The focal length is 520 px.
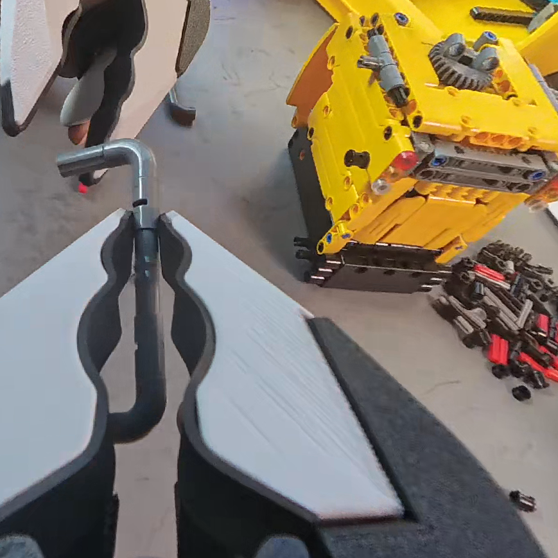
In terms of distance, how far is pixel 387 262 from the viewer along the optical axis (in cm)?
28.8

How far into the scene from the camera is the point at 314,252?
0.284 m

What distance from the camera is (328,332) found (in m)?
0.097

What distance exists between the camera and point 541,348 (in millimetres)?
328

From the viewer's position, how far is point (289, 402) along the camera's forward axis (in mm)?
82
